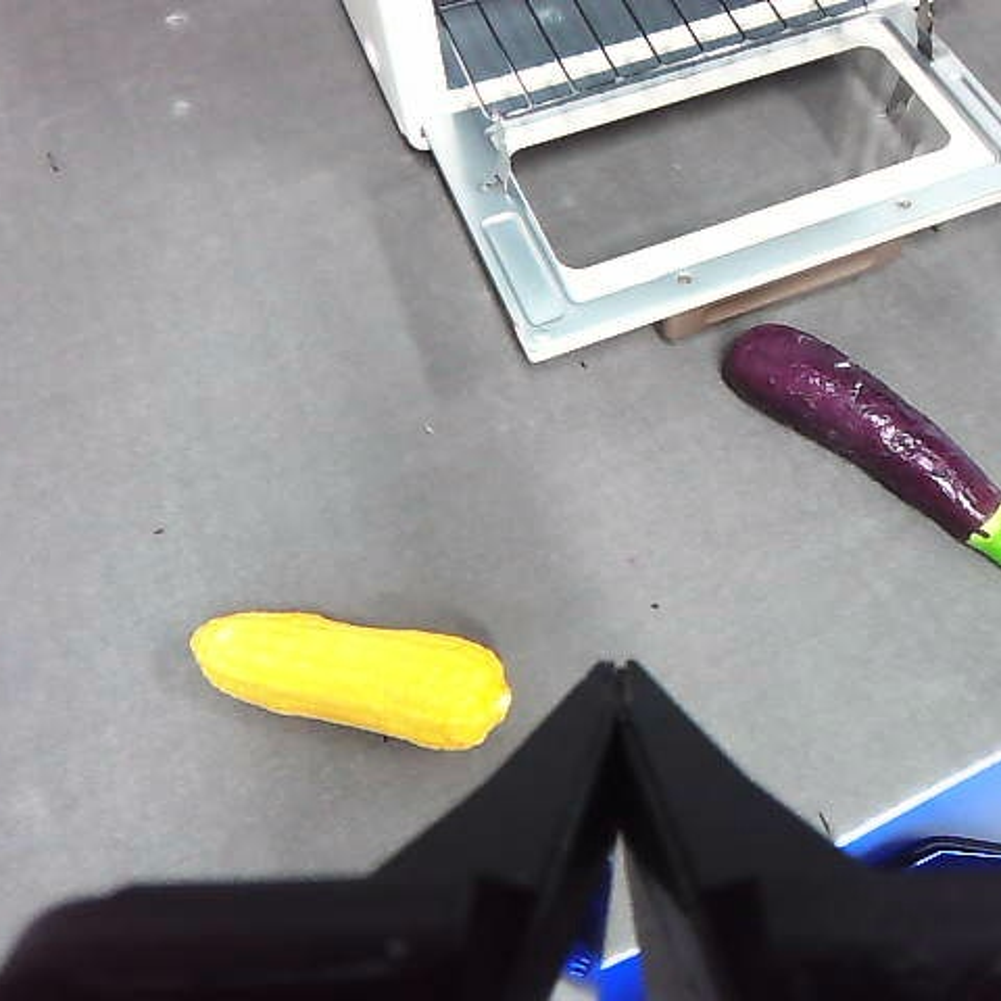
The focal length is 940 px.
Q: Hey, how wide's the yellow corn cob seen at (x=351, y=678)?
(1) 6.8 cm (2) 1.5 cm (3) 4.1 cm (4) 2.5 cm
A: 3
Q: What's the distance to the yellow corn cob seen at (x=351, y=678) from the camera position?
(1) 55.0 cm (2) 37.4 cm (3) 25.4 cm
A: 2
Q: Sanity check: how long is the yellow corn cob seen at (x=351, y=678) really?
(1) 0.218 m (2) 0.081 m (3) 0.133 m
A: 3
